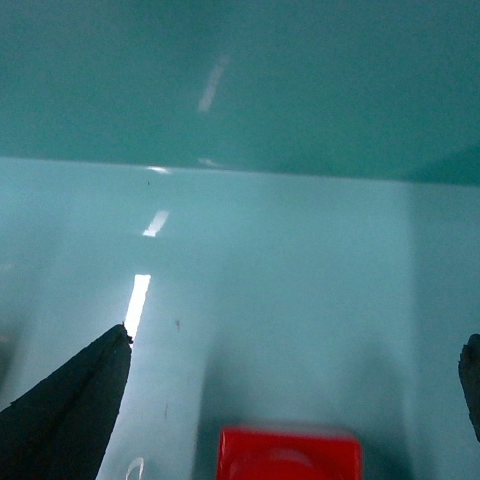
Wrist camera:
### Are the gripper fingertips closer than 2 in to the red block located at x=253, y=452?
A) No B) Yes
B

